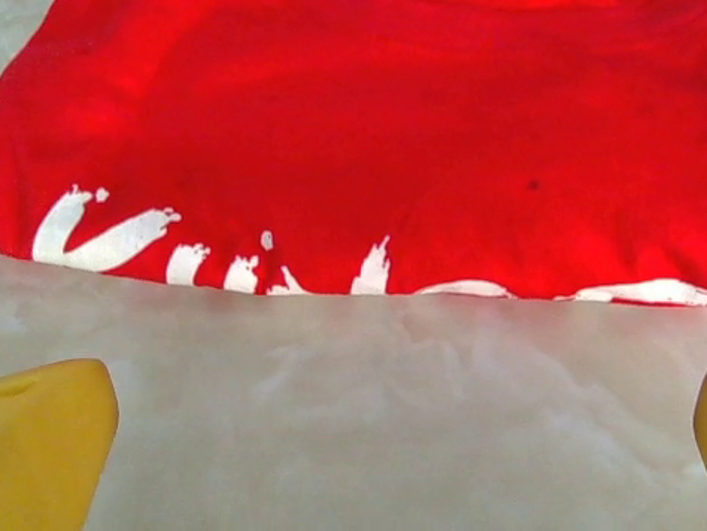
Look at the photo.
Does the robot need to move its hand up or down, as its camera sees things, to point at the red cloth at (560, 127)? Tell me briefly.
Up, as the camera sees it.

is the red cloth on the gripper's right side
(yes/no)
Yes.

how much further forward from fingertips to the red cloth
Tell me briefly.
9.3 centimetres more.

